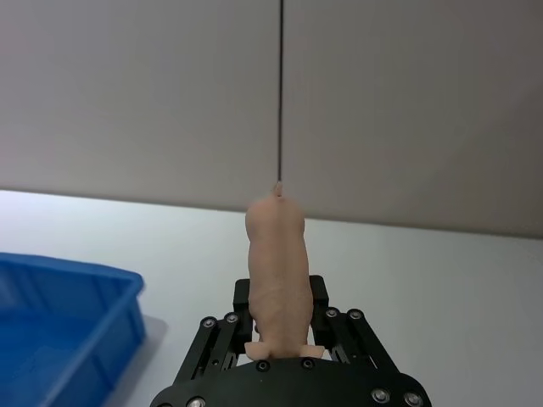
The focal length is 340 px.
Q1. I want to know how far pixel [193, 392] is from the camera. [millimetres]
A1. 102

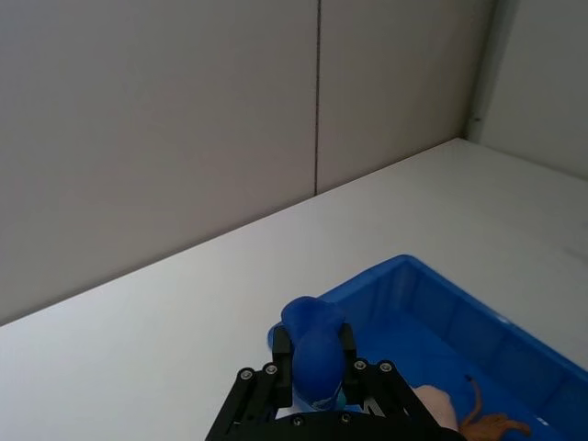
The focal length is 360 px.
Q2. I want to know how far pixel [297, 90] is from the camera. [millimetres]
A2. 513

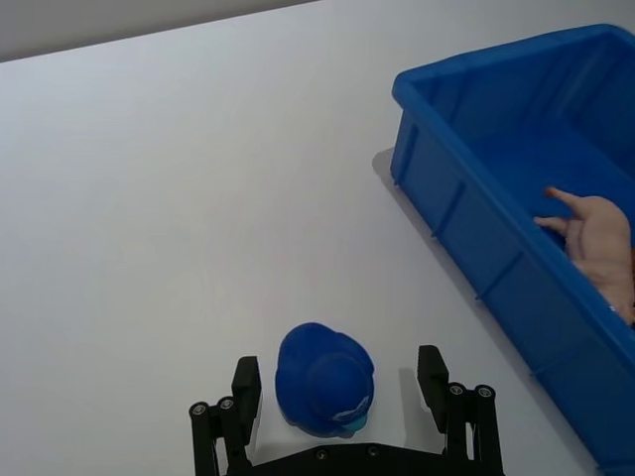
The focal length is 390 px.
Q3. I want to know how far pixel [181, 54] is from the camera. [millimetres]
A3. 342

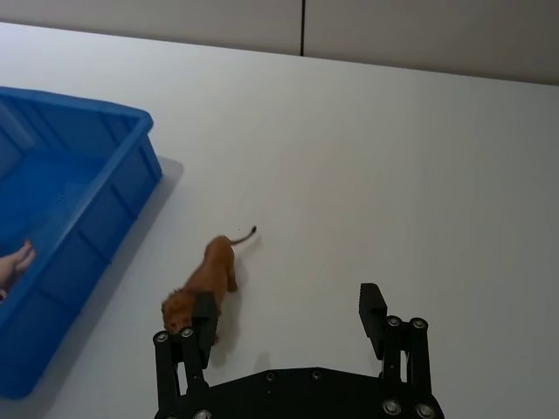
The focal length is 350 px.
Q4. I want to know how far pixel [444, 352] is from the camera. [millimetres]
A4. 254

